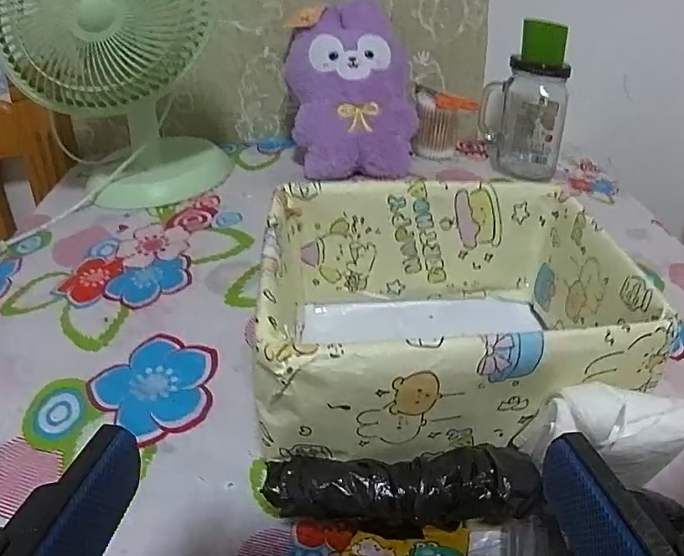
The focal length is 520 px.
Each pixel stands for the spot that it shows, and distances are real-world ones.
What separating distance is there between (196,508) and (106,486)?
0.556 ft

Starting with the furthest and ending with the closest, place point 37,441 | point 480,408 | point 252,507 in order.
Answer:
point 37,441 > point 252,507 > point 480,408

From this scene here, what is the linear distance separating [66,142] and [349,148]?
0.393m

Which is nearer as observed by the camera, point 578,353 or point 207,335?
point 578,353

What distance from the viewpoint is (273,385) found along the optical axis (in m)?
0.197

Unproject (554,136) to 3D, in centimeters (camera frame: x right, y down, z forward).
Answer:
(24.4, -16.3, 54.2)

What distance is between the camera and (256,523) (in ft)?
0.760

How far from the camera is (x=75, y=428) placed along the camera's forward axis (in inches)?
10.77

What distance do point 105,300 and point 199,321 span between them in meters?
0.089

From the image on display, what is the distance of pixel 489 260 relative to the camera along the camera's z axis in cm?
34.6

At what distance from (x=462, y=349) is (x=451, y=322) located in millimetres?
156

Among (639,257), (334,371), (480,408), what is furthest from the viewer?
(639,257)

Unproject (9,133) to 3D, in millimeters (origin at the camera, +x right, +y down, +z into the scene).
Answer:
(-454, -199, 579)

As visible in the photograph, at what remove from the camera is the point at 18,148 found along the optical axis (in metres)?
0.592

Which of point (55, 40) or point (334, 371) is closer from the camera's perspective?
point (334, 371)

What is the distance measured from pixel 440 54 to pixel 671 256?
380 mm

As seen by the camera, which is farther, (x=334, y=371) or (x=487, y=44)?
(x=487, y=44)

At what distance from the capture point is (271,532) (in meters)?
0.228

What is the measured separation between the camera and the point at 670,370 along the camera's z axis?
31.4cm

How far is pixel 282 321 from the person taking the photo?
0.223 m

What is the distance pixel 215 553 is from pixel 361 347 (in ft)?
0.419

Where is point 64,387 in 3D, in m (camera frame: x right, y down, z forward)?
(-0.183, 0.072, 0.300)

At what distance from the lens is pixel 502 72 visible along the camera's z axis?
637 mm
